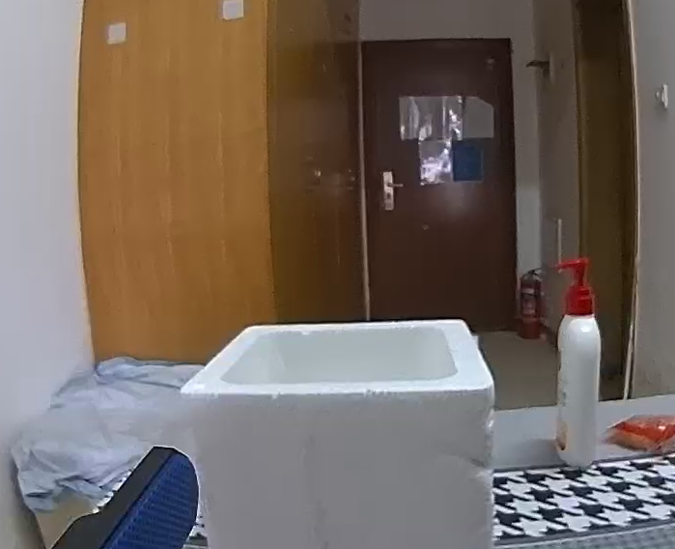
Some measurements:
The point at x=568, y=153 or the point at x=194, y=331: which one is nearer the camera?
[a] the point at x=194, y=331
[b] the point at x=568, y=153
[a] the point at x=194, y=331
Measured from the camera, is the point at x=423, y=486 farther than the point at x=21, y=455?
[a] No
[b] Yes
[a] No
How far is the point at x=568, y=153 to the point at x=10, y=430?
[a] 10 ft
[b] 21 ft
[a] 10 ft
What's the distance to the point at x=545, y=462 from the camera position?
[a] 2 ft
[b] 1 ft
[a] 2 ft
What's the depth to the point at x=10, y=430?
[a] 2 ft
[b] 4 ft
[b] 4 ft
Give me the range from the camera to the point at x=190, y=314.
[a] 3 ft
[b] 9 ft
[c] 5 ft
[c] 5 ft
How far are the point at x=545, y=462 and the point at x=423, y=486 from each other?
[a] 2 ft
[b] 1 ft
[b] 1 ft
